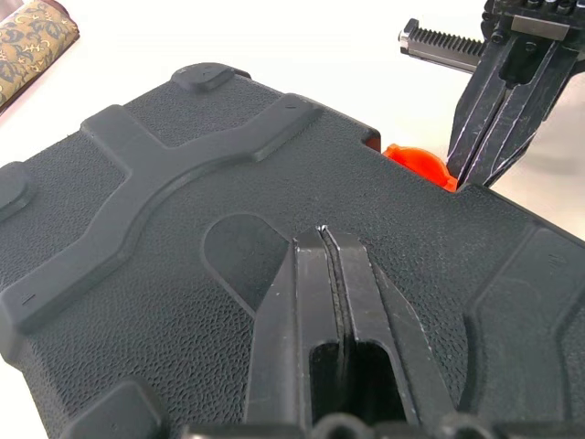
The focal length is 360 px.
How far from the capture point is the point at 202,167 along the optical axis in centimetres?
12.5

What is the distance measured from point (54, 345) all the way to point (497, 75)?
0.171 m

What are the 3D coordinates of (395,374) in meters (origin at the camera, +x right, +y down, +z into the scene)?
(0.016, 0.024, 0.055)

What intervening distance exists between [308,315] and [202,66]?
140 millimetres

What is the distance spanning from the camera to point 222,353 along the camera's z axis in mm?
88

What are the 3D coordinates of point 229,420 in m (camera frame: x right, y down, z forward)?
(-0.014, 0.045, 0.081)

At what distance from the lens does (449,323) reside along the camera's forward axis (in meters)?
0.086

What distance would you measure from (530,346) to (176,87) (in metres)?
0.160

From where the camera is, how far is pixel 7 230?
0.120 m

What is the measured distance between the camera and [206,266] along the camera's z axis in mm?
103

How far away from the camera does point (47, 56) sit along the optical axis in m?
0.311

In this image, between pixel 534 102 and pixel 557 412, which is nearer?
pixel 557 412

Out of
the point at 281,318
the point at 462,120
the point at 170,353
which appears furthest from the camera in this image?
the point at 462,120

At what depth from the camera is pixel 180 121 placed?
0.479ft

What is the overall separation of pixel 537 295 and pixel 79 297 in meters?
0.125

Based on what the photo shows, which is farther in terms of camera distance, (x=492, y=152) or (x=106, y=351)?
(x=492, y=152)

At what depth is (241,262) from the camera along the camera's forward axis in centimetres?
10.4

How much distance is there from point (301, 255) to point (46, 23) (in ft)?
1.230

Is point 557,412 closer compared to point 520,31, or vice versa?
point 557,412

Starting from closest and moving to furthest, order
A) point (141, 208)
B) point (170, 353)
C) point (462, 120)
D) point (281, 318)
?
point (281, 318) → point (170, 353) → point (141, 208) → point (462, 120)

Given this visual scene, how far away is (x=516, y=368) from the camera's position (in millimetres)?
86

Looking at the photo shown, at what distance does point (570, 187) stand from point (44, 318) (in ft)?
0.739

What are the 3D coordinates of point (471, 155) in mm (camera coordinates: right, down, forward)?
(66, -25, 134)
